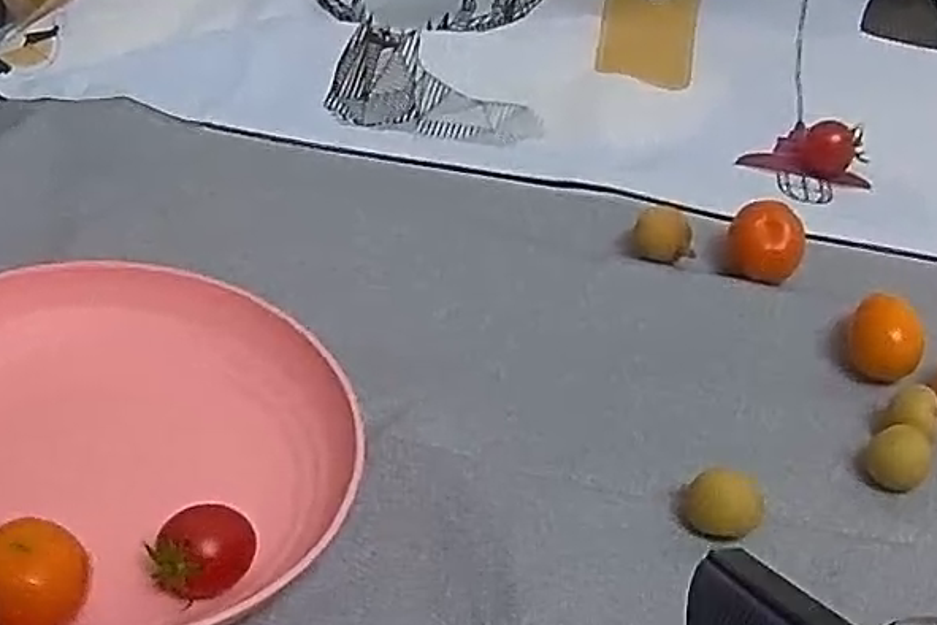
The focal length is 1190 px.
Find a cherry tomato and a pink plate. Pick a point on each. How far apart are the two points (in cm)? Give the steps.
Cherry tomato: pixel (206, 549), depth ≈ 38.0 cm
Pink plate: pixel (100, 400), depth ≈ 45.9 cm
Offset in the image plane ≈ 6.5 cm
Depth offset = 45.9 - 38.0 = 7.9 cm
Total distance = sqrt(offset in the image plane^2 + depth offset^2) = sqrt(6.5^2 + 7.9^2) = 10.2 cm
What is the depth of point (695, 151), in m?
0.657
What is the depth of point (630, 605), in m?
0.396
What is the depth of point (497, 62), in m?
0.712
